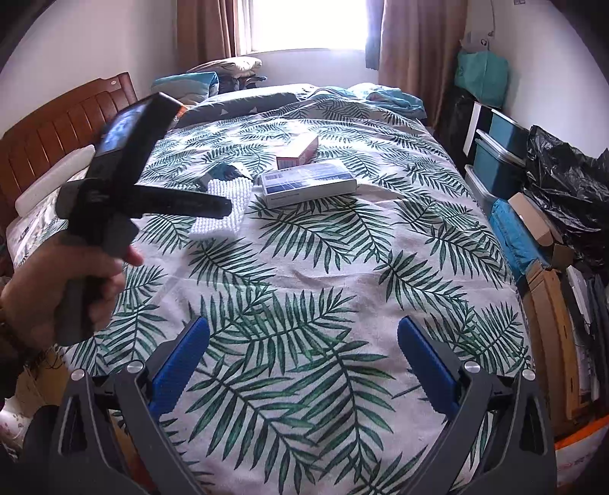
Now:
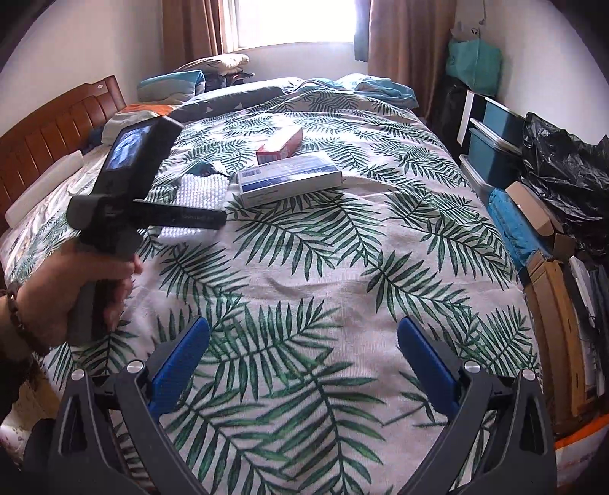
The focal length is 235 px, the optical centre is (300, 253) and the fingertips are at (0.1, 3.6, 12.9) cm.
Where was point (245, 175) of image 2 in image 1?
[268, 178]
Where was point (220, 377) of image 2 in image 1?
[250, 355]
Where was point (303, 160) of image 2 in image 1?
[321, 167]
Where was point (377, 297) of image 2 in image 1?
[386, 289]
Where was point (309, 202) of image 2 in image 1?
[327, 206]
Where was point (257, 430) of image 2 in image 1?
[284, 401]
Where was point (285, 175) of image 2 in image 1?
[305, 180]
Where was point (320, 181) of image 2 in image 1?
[337, 187]
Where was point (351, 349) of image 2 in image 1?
[365, 330]
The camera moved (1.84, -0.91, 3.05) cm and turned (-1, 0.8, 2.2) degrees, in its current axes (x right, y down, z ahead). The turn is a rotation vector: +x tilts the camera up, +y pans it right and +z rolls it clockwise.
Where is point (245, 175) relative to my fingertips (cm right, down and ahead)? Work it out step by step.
Same point in image 1: (268, 178)
Lens distortion: too large to triangulate
Estimated depth: about 30.0 cm
Right of the camera: about -7.5 cm
Down from the camera: about -10.5 cm
From the fingertips = (right, down, depth) - fingertips = (-7.5, -10.5, 30.0) - (0.1, 3.6, 12.9) = (-7.6, -14.1, 17.1) cm
Between the fingers? no
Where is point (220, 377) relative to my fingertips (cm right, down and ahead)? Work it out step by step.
Same point in image 1: (250, 355)
Lens distortion: too large to triangulate
Estimated depth: about 14.6 cm
Right of the camera: about -5.8 cm
Down from the camera: about 9.0 cm
From the fingertips = (right, down, depth) - fingertips = (-5.8, 9.0, 14.6) - (0.1, 3.6, 12.9) = (-5.9, 5.4, 1.7) cm
Between the fingers? no
